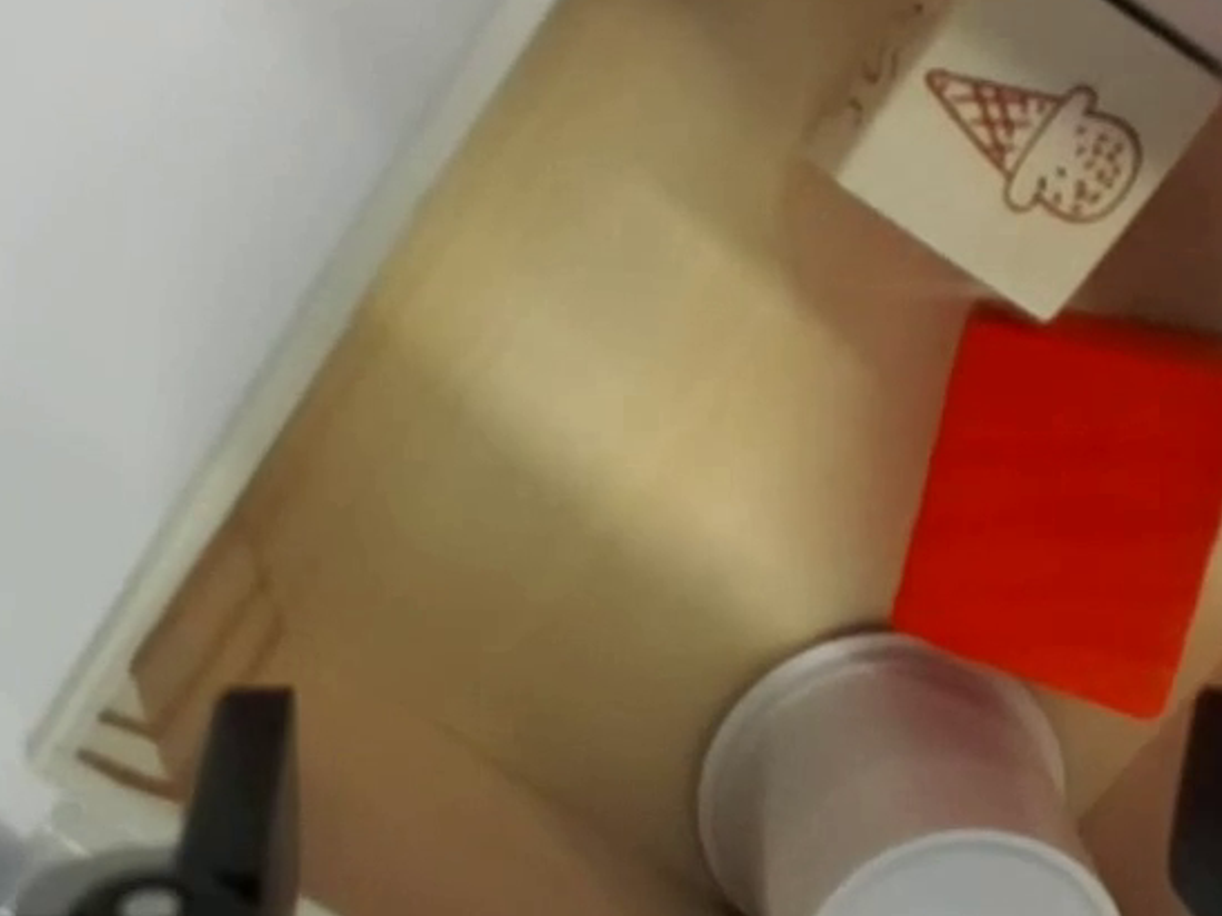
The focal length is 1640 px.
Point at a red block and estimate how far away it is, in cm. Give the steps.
Location: (1098, 407)
Endpoints: (1019, 676), (1123, 323)
Span in the image = sqrt((1123 - 1019)^2 + (676 - 323)^2) = 368 px
Actual span ≈ 4.6 cm
Depth = focal length * actual span / span in the image = 1640 * 4.6 / 368 = 20.5 cm
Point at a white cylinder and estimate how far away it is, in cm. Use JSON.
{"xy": [890, 838], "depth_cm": 18.8}
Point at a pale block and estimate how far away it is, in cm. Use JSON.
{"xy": [1019, 117], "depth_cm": 17.9}
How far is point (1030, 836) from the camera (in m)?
0.185
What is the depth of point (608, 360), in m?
0.221
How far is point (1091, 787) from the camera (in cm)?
23.4
